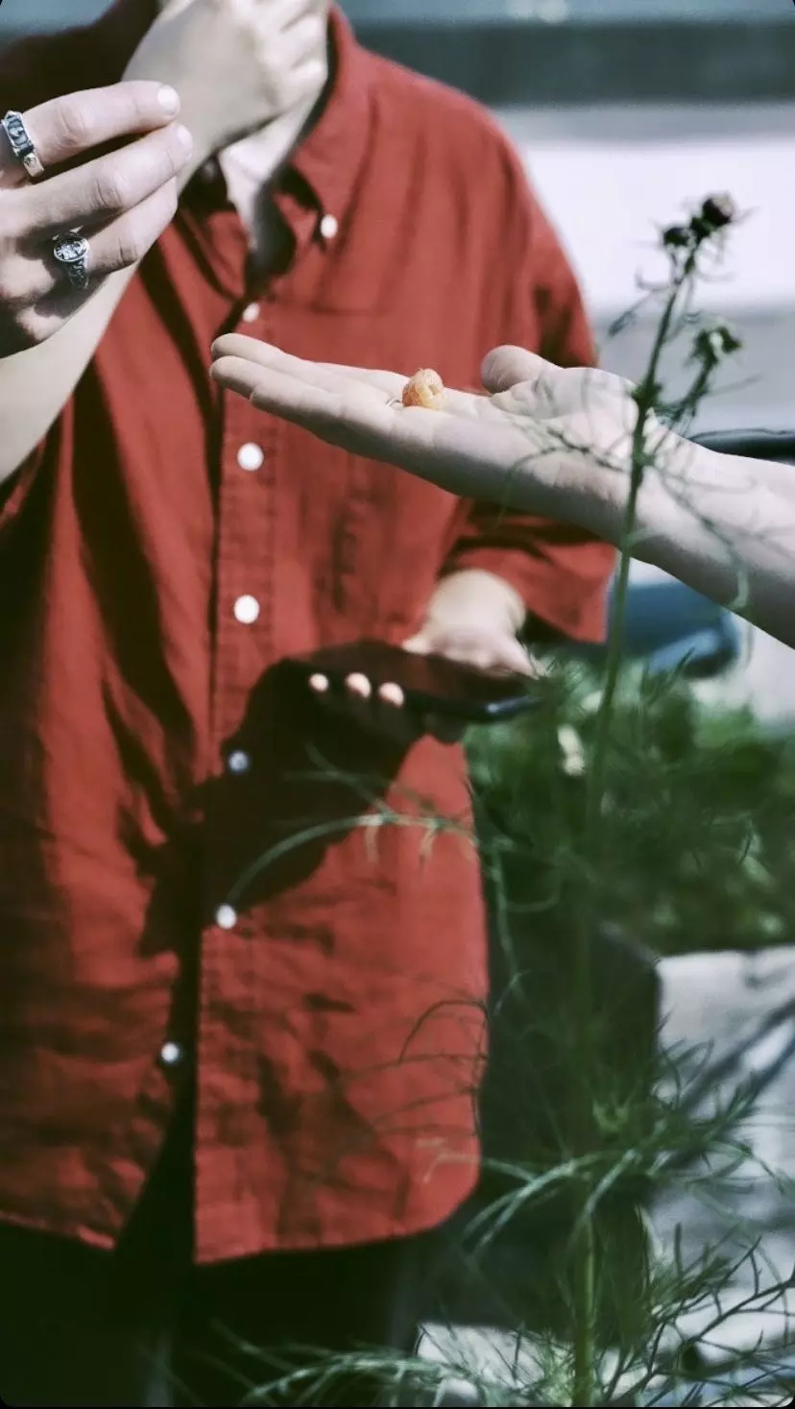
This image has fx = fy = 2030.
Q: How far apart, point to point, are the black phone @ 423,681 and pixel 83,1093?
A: 12.5 inches.
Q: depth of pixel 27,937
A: 46.5 inches.
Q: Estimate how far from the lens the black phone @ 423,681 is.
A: 45.9 inches.
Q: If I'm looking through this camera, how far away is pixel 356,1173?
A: 48.4 inches.
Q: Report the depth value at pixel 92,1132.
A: 47.3 inches.
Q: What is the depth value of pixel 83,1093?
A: 47.2 inches.
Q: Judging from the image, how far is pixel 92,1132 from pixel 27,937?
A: 4.9 inches.
